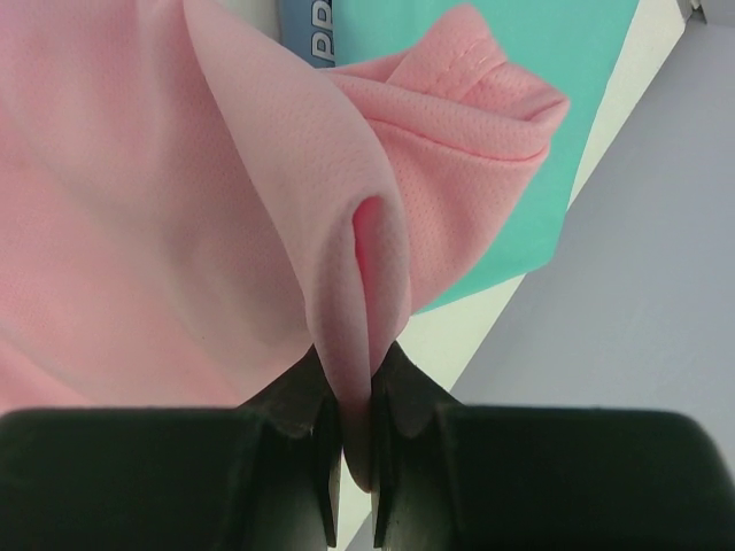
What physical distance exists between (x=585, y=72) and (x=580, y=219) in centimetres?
19.9

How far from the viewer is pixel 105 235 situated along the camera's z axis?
0.17 m

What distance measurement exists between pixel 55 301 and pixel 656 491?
0.21 meters

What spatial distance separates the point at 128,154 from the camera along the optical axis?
150mm

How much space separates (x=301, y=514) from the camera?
0.06 metres

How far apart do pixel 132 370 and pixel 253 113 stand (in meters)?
0.14

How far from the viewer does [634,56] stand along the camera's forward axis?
1.139 ft

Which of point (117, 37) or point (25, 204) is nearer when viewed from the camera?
point (117, 37)

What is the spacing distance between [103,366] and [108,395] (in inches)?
0.65

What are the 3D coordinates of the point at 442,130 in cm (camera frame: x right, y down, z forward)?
(2.0, -3.7, 11.5)

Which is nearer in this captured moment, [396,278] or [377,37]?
[396,278]

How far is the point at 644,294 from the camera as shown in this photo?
1.299ft

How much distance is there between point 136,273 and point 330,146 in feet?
0.38

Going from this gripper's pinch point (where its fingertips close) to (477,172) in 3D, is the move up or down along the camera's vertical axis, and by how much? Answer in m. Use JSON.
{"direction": "up", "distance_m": 0.045}

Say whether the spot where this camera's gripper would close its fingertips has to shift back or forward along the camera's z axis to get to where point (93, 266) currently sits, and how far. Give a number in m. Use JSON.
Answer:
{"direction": "forward", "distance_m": 0.028}

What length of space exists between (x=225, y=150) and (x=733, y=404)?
411mm

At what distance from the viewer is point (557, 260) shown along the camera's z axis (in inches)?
17.75

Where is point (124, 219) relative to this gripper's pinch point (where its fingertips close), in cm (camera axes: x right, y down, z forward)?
(-8.5, -3.9, 1.5)

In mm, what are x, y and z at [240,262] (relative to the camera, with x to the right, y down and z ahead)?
(-44, -4, 161)

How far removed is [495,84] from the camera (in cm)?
12.1

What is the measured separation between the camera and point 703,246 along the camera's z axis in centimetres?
37.2

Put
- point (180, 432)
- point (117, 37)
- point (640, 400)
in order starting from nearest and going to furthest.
1. point (180, 432)
2. point (117, 37)
3. point (640, 400)

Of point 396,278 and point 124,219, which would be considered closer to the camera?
point 396,278

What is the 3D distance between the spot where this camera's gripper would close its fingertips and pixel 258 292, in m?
0.04

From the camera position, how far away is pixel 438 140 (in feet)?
0.38

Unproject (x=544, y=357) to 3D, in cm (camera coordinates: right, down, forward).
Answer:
(17.9, 8.3, 44.8)

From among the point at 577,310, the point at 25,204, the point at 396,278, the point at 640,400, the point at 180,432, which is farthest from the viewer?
the point at 577,310
